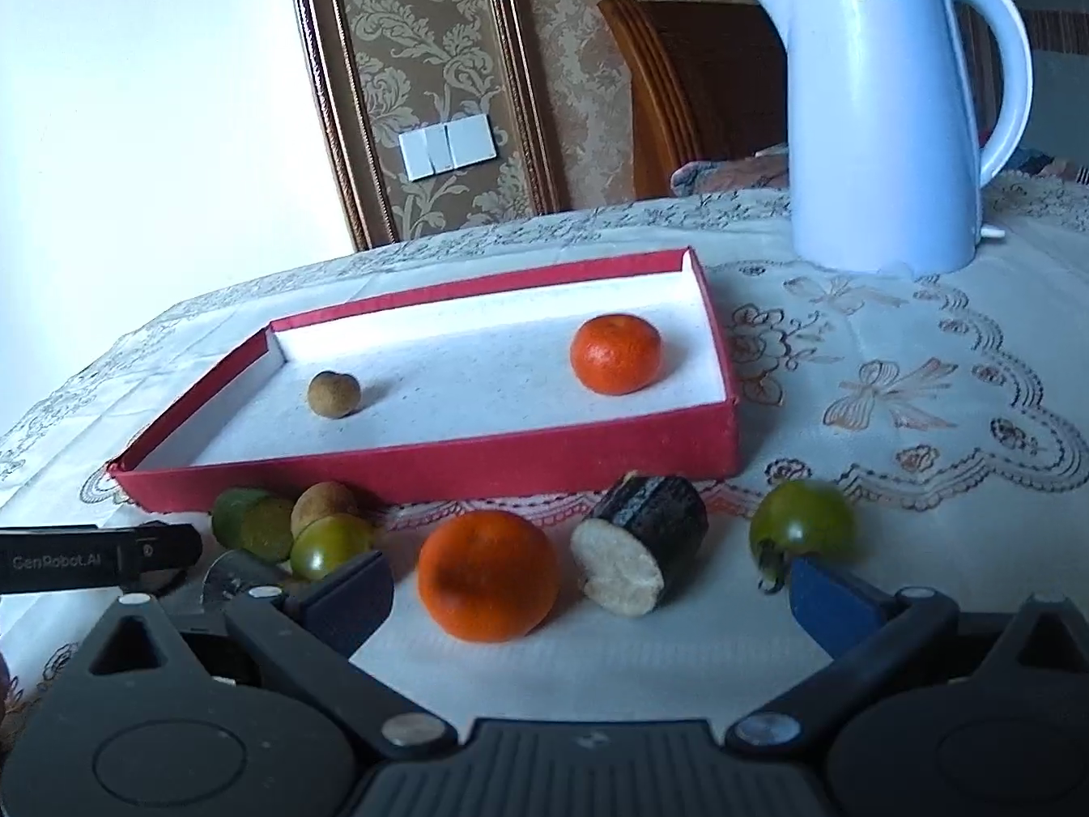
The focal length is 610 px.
[request] Which of the tangerine near column 485, row 570 or the small tan fruit near column 332, row 395 would a ball rolled straight from the camera at constant speed hit first, if aimed at each in turn?
[reply] The tangerine.
[request] If you rotated this photo by 180 degrees, would the green fruit near column 336, row 538 be the lower of the two, compared with the small tan fruit near column 332, row 395?
[reply] No.
